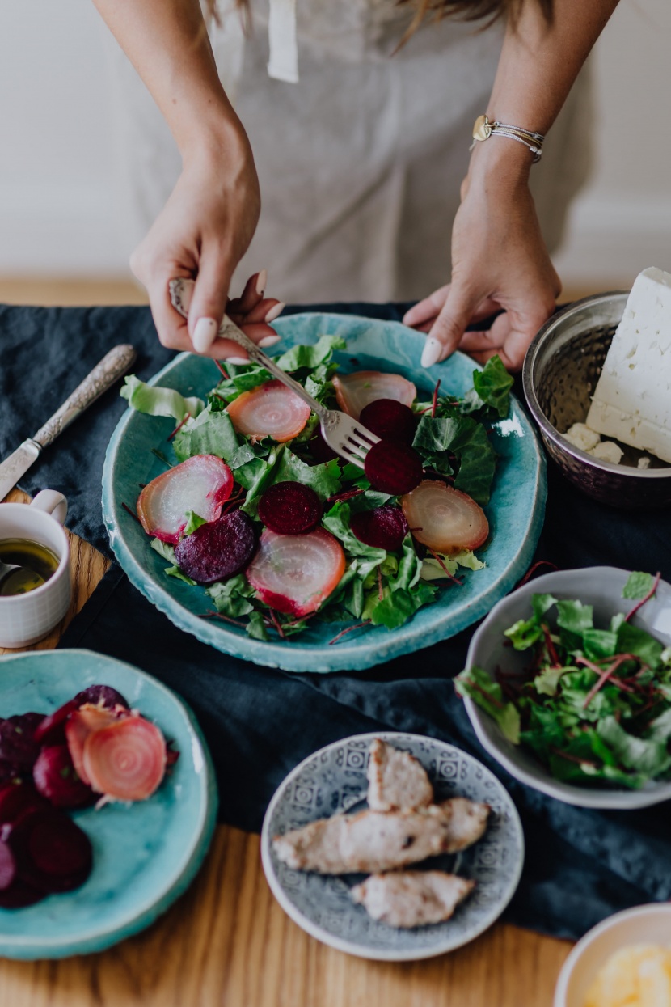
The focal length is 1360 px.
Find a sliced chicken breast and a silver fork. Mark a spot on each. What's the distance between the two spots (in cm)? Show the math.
Sliced chicken breast: pixel (411, 896), depth ≈ 78.4 cm
Silver fork: pixel (329, 418), depth ≈ 97.1 cm
Difference across the image ≈ 29.1 cm
Depth difference = 97.1 - 78.4 = 18.7 cm
Distance = √(difference across the image² + depth difference²) = √(29.1² + 18.7²) = 34.6 cm
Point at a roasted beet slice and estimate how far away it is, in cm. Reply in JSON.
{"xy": [184, 496], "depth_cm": 95.5}
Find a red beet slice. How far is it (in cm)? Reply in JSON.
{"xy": [296, 570], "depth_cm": 92.1}
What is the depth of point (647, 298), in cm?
94.0
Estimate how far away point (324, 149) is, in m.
1.174
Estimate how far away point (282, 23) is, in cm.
106.3
